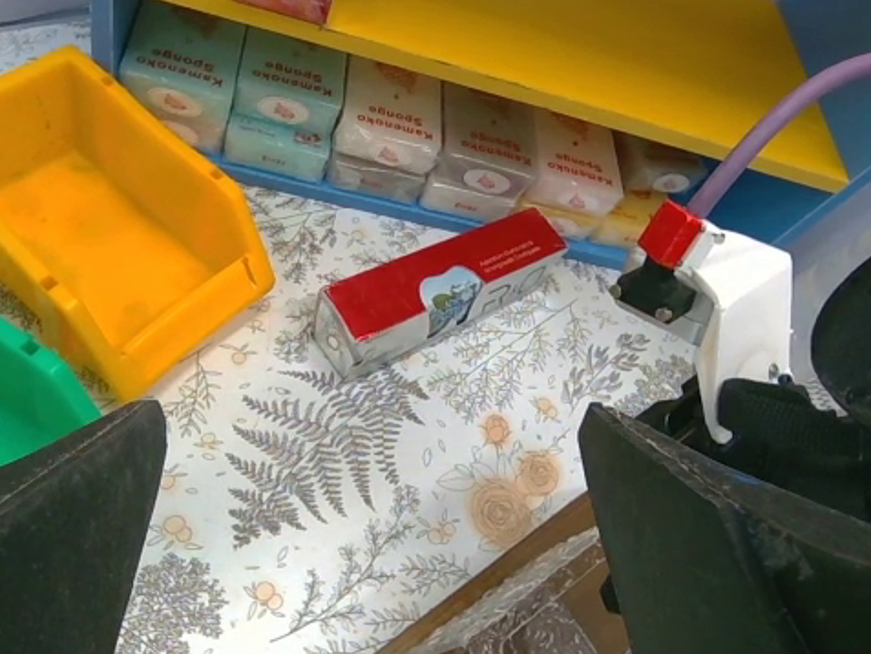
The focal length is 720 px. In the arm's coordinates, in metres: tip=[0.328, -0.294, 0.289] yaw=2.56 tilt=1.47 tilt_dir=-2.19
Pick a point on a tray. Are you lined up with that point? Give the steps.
Tray: pixel (59, 187)
Spot straight below the gripper: (206, 647)
Offset right in the picture ~ -0.132 m
Offset up in the picture ~ 0.264 m
Picture right, in the arm's axes = (cos(yaw), sin(yaw)) = (cos(2.56), sin(2.56)) = (-0.836, 0.549)
Picture up, in the arm's axes = (-sin(yaw), cos(yaw)) = (-0.549, -0.836)
Move = offset right * picture right + offset up * picture up = -0.132 * (-0.836, 0.549) + 0.264 * (-0.549, -0.836) = (-0.035, -0.293) m
New position = tip + move = (0.328, -0.294) + (-0.035, -0.293) = (0.293, -0.587) m
Length of the move = sqrt((-0.035)**2 + (-0.293)**2) = 0.295 m
Lined up (within 0.02 m)? 0.295 >= 0.02, so no
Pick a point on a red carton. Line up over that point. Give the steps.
Red carton: pixel (384, 311)
Spot straight below the gripper: (206, 647)
Offset right in the picture ~ 0.074 m
Offset up in the picture ~ 0.185 m
Picture right, in the arm's axes = (cos(yaw), sin(yaw)) = (cos(2.56), sin(2.56)) = (-0.836, 0.549)
Picture up, in the arm's axes = (-sin(yaw), cos(yaw)) = (-0.549, -0.836)
Move = offset right * picture right + offset up * picture up = 0.074 * (-0.836, 0.549) + 0.185 * (-0.549, -0.836) = (-0.163, -0.114) m
New position = tip + move = (0.328, -0.294) + (-0.163, -0.114) = (0.165, -0.408) m
Length of the move = sqrt((-0.163)**2 + (-0.114)**2) = 0.199 m
Lined up before the move (within 0.02 m)? 0.199 >= 0.02, so no
